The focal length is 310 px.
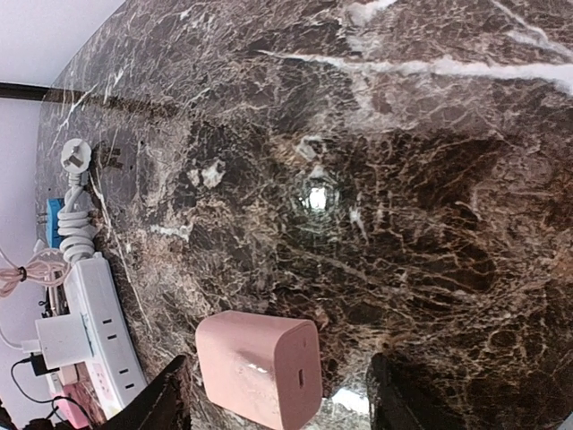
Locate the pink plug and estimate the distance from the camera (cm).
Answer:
(260, 367), 9.2 cm

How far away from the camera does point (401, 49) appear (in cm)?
8.5

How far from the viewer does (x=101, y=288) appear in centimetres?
21.5

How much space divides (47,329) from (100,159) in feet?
0.497

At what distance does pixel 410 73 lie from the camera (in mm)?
84

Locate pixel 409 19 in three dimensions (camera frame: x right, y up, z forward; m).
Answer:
(0.044, 0.065, 0.082)

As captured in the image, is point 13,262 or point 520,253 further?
point 13,262

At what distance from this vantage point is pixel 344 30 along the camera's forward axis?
97mm

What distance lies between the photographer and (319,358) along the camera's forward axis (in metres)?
0.109

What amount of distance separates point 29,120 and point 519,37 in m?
0.816

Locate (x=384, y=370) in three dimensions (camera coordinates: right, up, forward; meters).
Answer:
(0.032, -0.046, 0.080)

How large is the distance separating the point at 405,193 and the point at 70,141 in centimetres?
28.3

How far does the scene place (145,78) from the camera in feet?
0.608

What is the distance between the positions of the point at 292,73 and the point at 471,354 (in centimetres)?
11.9

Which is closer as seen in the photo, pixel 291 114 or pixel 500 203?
pixel 500 203

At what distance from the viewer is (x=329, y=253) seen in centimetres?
10.7

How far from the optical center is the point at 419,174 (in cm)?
8.6

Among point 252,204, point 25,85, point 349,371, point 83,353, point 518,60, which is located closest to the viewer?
point 518,60
